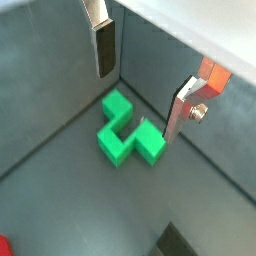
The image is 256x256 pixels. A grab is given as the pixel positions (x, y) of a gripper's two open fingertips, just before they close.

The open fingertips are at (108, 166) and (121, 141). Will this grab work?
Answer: Yes

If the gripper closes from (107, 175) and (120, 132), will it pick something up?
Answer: Yes

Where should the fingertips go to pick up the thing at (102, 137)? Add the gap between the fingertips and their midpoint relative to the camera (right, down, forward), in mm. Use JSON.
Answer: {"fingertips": [[91, 137], [125, 134]], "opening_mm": 75, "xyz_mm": [-37, 11, 354]}

